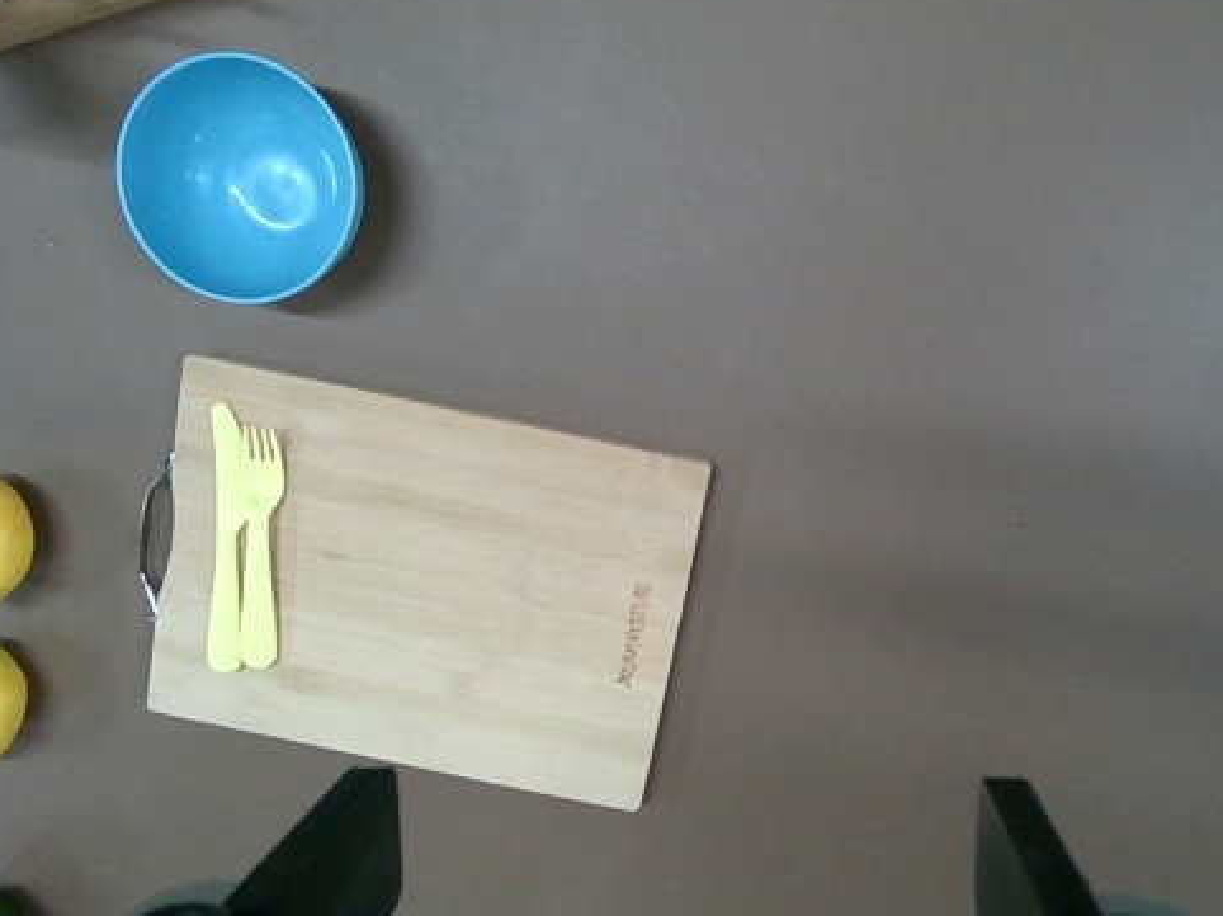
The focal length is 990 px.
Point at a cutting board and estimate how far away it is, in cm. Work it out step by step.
Position in the image: (480, 574)
Opposite edges: (174, 534), (676, 638)
Apparent size = √((676 - 174)² + (638 - 534)²) = 513 px
Actual size ≈ 32.5 cm
Distance from the camera = focal length · actual size / apparent size = 990 · 32.5 / 513 = 62.7 cm
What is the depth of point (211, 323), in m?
0.61
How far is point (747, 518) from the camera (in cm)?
62.6
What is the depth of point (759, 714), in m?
0.65
